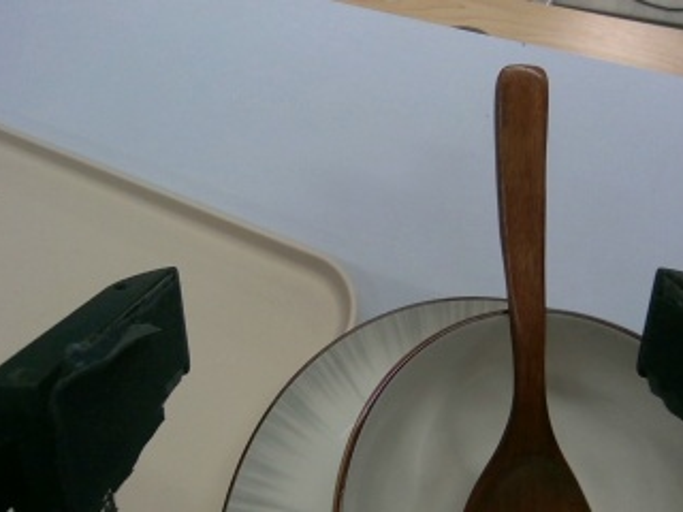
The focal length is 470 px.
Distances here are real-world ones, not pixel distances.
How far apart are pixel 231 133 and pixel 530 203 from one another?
22.7 cm

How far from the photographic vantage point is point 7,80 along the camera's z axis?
0.368 metres

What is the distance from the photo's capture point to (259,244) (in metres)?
0.250

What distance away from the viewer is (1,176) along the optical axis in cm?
30.5

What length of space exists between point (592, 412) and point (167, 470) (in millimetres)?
166

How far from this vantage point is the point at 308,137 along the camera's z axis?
0.302m

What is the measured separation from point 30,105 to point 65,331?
0.356 metres

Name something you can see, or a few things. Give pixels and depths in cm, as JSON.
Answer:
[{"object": "wooden spoon", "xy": [523, 265], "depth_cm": 13.4}, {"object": "bowl", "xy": [624, 425], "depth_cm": 14.6}, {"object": "shallow plate", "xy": [287, 425], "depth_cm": 17.8}]

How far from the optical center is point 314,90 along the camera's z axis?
0.327m

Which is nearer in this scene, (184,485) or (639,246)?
(184,485)

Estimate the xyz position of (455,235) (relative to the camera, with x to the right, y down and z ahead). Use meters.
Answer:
(0.062, -0.011, 0.249)

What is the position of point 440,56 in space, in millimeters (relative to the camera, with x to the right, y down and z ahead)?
(73, -146, 334)

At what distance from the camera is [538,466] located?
0.429 ft

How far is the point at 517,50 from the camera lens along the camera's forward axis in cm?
33.0

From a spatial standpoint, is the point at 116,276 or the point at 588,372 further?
the point at 116,276

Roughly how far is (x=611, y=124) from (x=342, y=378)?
233 mm

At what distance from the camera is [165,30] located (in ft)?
1.267

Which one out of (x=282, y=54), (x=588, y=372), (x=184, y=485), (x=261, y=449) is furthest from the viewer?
(x=282, y=54)
